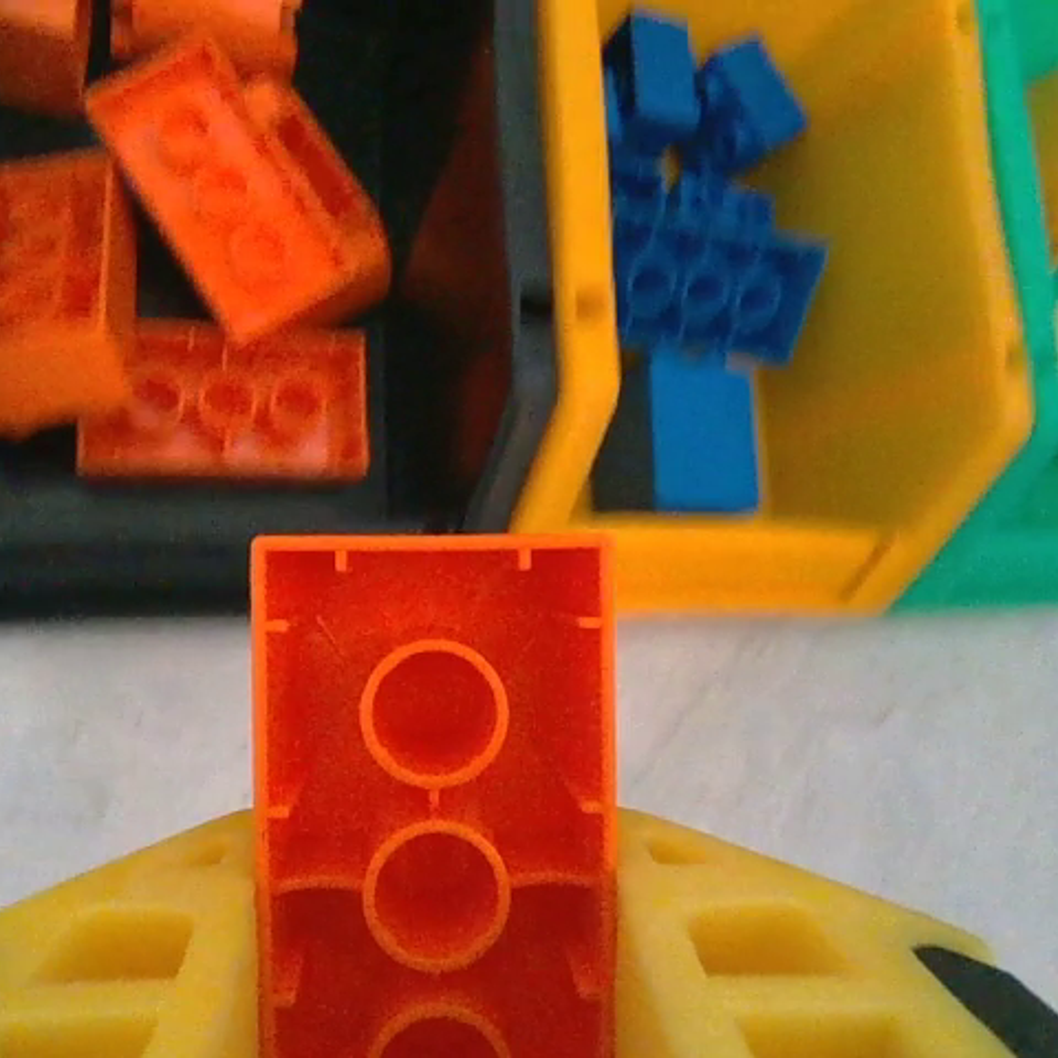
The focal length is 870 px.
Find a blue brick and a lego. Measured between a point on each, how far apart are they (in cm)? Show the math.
Blue brick: pixel (702, 402), depth ≈ 22.1 cm
Lego: pixel (437, 838), depth ≈ 7.5 cm
Offset in the image plane ≈ 9.1 cm
Depth offset = 22.1 − 7.5 = 14.6 cm
Total distance = √(offset in the image plane² + depth offset²) = √(9.1² + 14.6²) = 17.2 cm
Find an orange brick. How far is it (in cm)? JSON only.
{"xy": [36, 303], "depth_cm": 16.3}
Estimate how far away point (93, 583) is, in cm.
16.8
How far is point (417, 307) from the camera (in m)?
0.209
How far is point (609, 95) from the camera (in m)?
0.233
